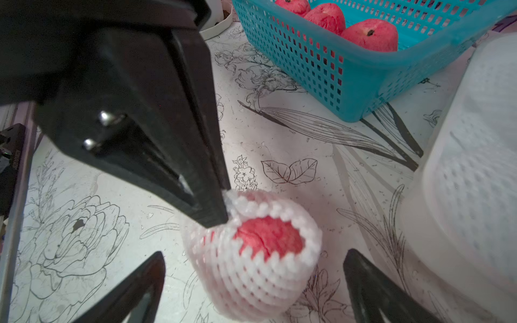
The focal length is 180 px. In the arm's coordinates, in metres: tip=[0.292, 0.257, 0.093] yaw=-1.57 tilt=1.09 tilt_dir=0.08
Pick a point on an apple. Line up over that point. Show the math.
Apple: pixel (268, 237)
Going straight down, the gripper lands at: (255, 262)
Error right in the image ~ 0.008 m
Error up in the image ~ 0.006 m
Image right, in the arm's axes = (cos(yaw), sin(yaw)) = (cos(-1.57), sin(-1.57)) = (0.001, -1.000)
Image up, in the arm's axes = (-sin(yaw), cos(yaw)) = (1.000, 0.001)
Move = error right * image right + error up * image up = 0.008 * (0.001, -1.000) + 0.006 * (1.000, 0.001) = (0.006, -0.008) m
Target = tip + move = (0.292, 0.257) + (0.006, -0.008) = (0.298, 0.249) m
Distance to move = sqrt(0.006**2 + (-0.008)**2) = 0.010 m
Lined up before the move (within 0.02 m)? 0.010 < 0.02, so yes
